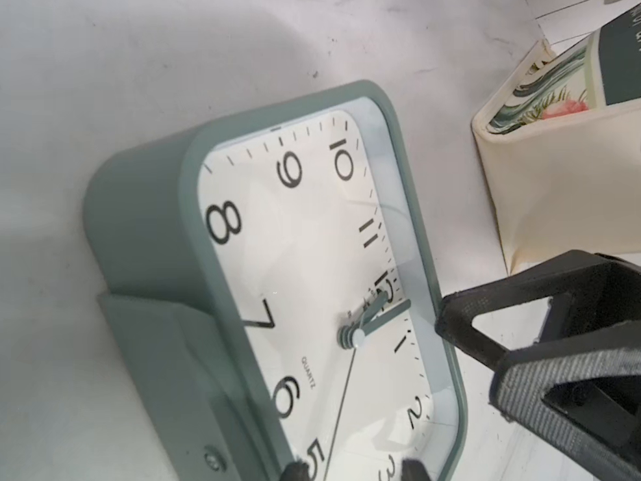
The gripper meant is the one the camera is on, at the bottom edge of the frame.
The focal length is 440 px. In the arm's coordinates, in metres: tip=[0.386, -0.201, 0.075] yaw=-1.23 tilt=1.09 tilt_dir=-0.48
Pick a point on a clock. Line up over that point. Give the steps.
Clock: at (255, 234)
Where the gripper would land: (270, 459)
Gap right in the image ≈ -0.004 m
Gap up in the image ≈ 0.052 m
Image right, in the arm's axes = (cos(yaw), sin(yaw)) = (cos(-1.23), sin(-1.23)) = (0.334, -0.942)
Image up, in the arm's axes = (-sin(yaw), cos(yaw)) = (0.942, 0.334)
Move = gap right × image right + gap up × image up = -0.004 × (0.334, -0.942) + 0.052 × (0.942, 0.334) = (0.048, 0.021) m
Goal = tip + move = (0.386, -0.201) + (0.048, 0.021) = (0.434, -0.180) m
Distance to move = √(0.048² + 0.021²) = 0.052 m
Lined up before the move (within 0.02 m)? 0.052 ≥ 0.02, so no
